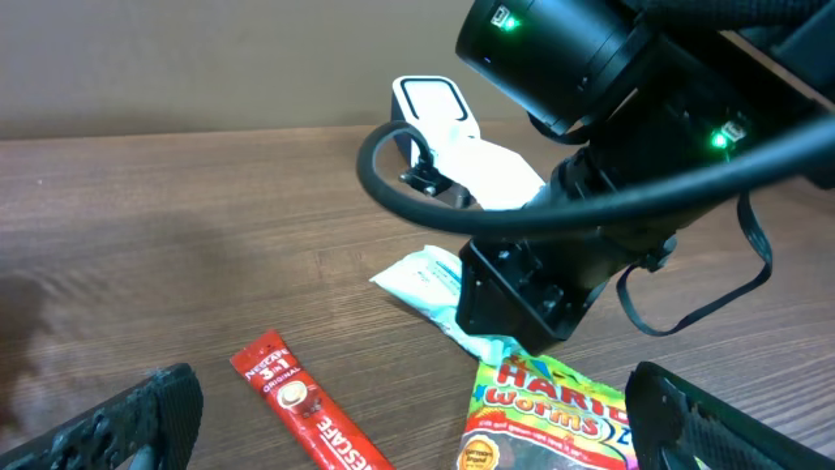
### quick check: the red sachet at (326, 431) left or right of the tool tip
left

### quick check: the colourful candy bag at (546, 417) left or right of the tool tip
right

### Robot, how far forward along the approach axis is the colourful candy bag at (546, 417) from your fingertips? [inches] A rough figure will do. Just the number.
4

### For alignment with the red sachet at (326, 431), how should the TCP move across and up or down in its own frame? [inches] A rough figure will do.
left: 2, down: 5

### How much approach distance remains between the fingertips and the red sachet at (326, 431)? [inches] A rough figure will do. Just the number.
4

